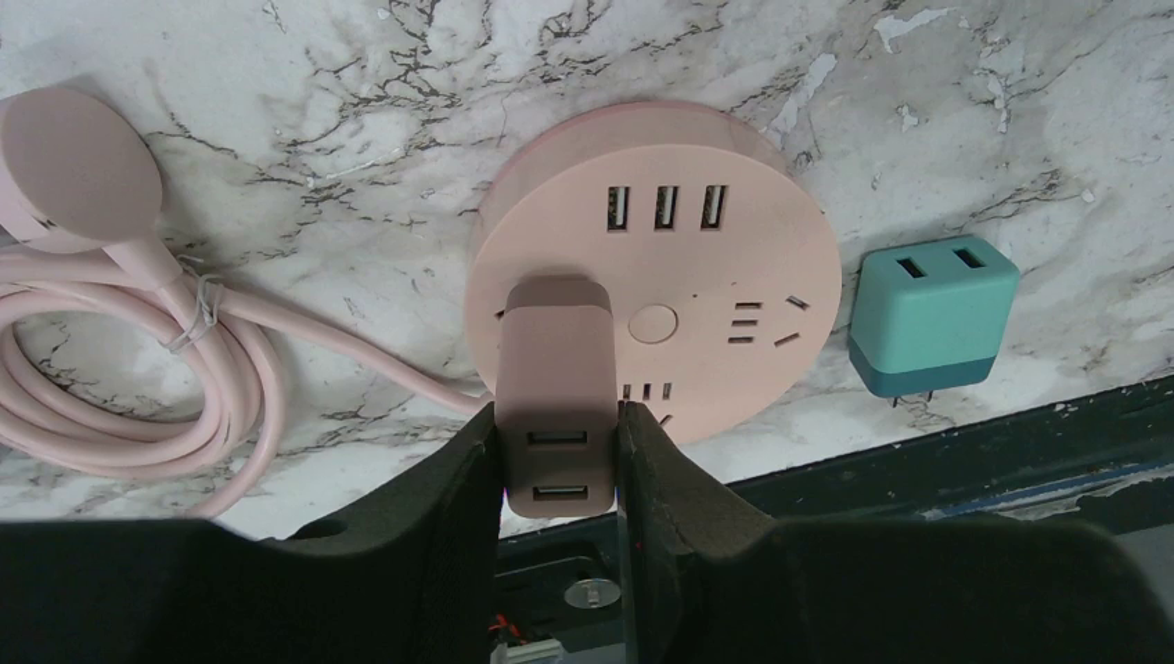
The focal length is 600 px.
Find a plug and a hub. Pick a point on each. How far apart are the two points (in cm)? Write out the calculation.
Plug: at (554, 346), depth ≈ 13.4 cm
Hub: at (706, 275), depth ≈ 16.2 cm
Offset in the image plane ≈ 4.3 cm
Depth offset = 16.2 − 13.4 = 2.8 cm
Distance = √(offset in the image plane² + depth offset²) = √(4.3² + 2.8²) = 5.1 cm
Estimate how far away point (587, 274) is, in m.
0.159
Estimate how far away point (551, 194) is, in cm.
14.5
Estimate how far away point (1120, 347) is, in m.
0.235
